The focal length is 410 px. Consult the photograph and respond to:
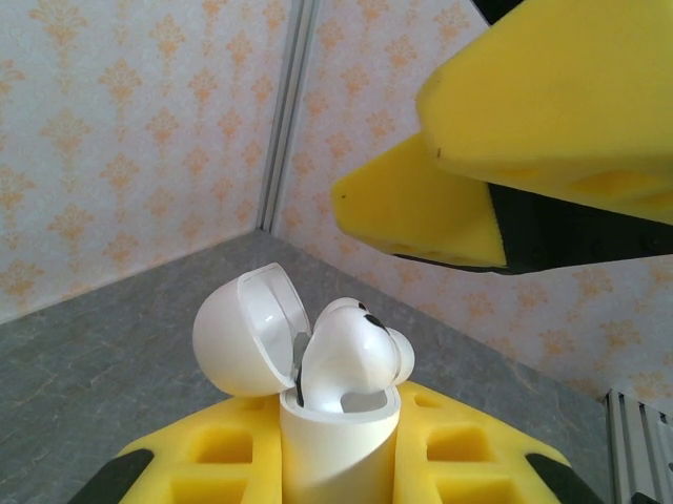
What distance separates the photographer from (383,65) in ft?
2.355

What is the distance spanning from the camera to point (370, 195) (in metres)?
0.126

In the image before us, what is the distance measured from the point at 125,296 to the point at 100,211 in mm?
127

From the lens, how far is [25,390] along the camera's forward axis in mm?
432

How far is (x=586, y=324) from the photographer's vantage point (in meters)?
0.672

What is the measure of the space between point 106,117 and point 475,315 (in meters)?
0.672

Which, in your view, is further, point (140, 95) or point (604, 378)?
point (604, 378)

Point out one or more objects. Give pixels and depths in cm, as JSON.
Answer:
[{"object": "lid", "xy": [247, 331], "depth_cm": 7.4}, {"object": "charging case", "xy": [339, 441], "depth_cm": 6.7}]

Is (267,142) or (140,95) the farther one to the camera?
(267,142)

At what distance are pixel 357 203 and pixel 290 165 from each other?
774mm

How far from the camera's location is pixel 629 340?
2.120ft

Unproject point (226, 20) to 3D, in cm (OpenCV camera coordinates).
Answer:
(-16.2, -36.1, 63.6)

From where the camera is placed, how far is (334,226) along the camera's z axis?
2.833 feet

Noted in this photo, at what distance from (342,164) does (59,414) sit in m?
0.601

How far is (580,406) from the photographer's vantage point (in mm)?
621

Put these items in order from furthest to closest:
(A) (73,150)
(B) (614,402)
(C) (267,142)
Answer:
(C) (267,142) > (B) (614,402) > (A) (73,150)

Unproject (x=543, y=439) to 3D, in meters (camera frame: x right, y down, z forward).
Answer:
(0.280, 0.247, 0.543)

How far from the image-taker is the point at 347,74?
754 millimetres
